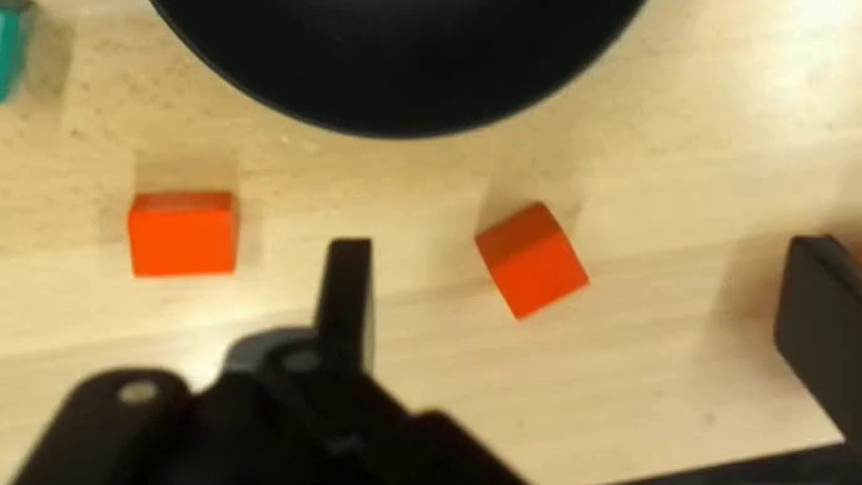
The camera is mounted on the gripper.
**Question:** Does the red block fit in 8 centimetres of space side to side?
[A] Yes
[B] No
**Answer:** A

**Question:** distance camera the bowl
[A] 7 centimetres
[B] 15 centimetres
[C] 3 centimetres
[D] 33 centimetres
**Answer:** D

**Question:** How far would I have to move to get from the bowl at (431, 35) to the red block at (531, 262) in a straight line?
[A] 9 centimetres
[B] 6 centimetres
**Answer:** A

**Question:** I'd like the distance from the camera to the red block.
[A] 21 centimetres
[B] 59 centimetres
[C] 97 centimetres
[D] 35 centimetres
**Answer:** D

